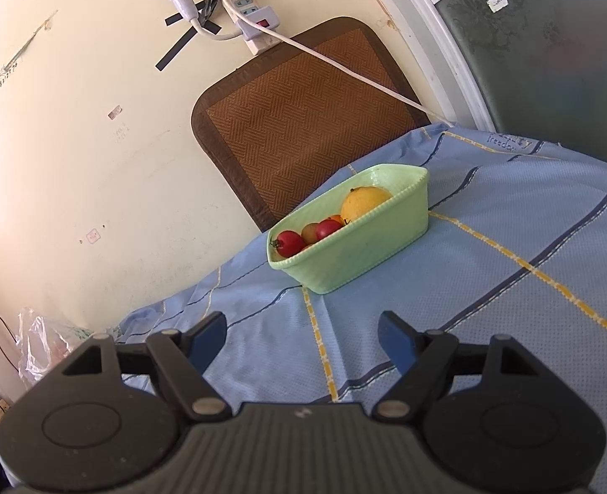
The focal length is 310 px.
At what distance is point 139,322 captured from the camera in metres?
0.584

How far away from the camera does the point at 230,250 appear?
0.601 m

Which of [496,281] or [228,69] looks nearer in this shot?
[496,281]

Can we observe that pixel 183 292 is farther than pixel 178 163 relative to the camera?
Yes

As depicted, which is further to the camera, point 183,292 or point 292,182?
point 183,292

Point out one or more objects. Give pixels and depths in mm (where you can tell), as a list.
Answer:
- white cable [349, 72]
- basket [362, 250]: 272 mm
- power strip [253, 20]: 407 mm

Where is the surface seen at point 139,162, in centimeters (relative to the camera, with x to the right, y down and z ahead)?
(-31.5, -16.2, 52.6)

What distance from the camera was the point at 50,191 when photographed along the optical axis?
514mm

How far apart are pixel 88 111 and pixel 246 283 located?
1.570 feet

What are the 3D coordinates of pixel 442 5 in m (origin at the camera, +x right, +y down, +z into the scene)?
(0.223, -0.383, 0.348)

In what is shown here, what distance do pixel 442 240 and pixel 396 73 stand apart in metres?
0.412

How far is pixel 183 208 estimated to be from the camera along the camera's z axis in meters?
0.565

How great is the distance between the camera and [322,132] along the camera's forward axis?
527mm

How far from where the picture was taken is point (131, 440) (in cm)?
4.2

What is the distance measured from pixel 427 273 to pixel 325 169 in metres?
0.357

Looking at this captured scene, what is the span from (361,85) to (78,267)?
0.709 meters

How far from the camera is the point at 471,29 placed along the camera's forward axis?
0.336 metres

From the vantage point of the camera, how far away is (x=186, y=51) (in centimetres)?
46.9
